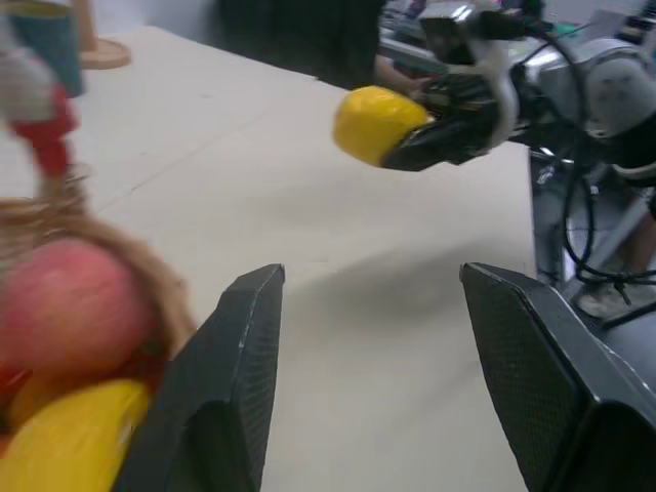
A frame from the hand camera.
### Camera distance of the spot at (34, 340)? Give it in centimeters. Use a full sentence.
Seen from the camera, the spot at (34, 340) lies at a depth of 15.9 cm.

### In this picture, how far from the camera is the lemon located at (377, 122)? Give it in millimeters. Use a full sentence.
The camera sees the lemon located at (377, 122) at a depth of 277 mm.

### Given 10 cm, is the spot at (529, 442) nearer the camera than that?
Yes

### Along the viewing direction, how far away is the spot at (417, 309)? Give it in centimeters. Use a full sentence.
Along the camera's viewing axis, the spot at (417, 309) is 33.3 cm out.

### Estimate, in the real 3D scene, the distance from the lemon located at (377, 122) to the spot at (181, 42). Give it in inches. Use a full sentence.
The segment joining the lemon located at (377, 122) and the spot at (181, 42) has a length of 25.0 in.

